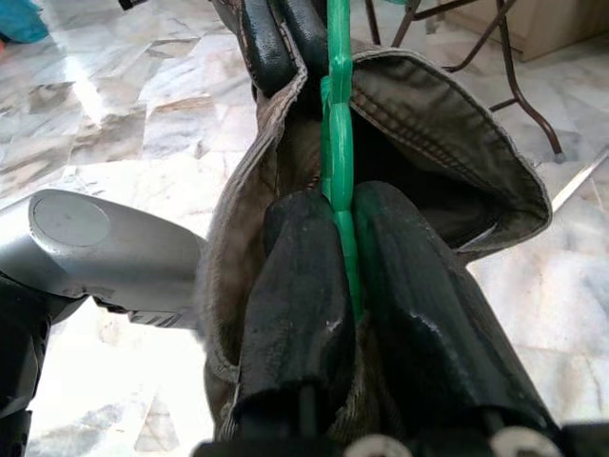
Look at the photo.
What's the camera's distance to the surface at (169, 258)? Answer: 31.4cm
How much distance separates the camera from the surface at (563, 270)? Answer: 88.4cm
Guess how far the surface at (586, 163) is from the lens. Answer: 105.2cm
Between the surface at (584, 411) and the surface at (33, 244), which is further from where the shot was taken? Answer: the surface at (584, 411)
